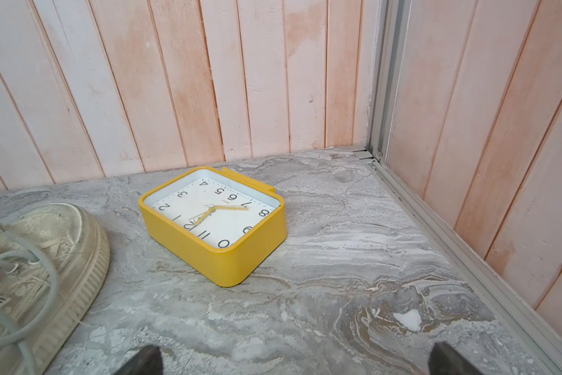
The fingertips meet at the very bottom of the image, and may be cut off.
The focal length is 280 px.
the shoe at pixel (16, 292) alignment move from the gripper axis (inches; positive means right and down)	-8, 2
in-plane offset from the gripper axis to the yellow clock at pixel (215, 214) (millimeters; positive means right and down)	-88, 53
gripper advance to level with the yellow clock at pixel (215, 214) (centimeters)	19
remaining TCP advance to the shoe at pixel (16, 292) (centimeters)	9
